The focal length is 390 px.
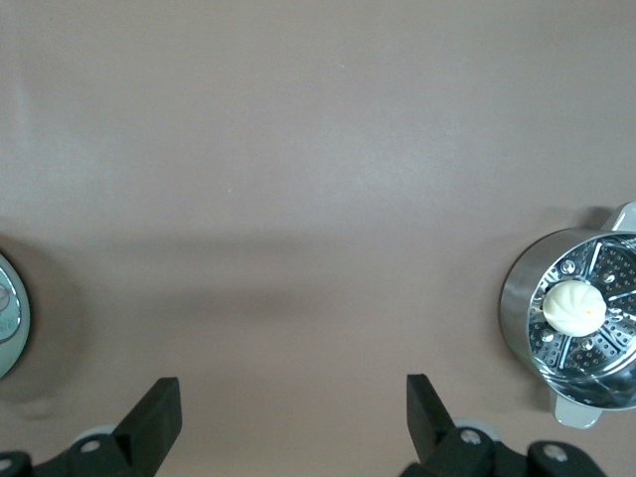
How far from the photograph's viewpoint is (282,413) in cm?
59.1

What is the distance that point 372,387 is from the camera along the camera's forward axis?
58.4 cm

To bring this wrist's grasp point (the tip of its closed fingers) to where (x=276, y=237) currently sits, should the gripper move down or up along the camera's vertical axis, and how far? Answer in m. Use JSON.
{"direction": "up", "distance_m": 0.064}

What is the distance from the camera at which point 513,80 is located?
0.528 meters

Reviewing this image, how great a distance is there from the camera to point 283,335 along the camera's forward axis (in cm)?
57.6

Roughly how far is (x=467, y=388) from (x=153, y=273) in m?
0.503

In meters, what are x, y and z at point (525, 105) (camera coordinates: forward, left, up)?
(0.532, -0.285, 0.187)

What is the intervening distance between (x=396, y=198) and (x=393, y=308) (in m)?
0.162

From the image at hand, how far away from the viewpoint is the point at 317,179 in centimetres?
54.7

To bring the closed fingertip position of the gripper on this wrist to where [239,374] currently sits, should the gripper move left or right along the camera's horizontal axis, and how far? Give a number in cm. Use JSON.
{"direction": "left", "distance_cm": 11.2}

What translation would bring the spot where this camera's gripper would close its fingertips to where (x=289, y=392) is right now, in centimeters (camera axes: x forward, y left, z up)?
(42.3, 3.6, -17.3)

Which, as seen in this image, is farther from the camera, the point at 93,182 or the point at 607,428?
the point at 607,428

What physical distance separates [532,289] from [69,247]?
0.657m

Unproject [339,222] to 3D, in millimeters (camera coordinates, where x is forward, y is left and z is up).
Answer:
(554, -27, 26)

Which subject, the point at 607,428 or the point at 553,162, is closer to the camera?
the point at 553,162

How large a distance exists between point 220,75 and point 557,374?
2.144ft

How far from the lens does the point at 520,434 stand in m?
0.590

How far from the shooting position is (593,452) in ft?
1.945

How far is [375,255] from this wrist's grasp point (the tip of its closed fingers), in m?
0.408

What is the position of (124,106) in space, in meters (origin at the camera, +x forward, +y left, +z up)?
(0.537, 0.276, 0.188)

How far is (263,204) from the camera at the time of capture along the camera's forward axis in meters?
0.552

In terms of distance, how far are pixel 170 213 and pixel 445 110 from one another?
41.7 cm

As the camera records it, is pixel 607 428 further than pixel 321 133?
Yes

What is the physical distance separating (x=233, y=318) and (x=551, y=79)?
56.5cm

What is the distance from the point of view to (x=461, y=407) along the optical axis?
23.08 inches
